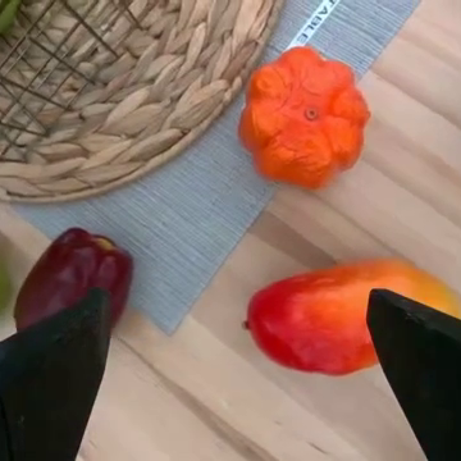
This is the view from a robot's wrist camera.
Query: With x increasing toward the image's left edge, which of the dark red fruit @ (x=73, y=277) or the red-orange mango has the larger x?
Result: The dark red fruit.
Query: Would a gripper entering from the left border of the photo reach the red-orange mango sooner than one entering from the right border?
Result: No.
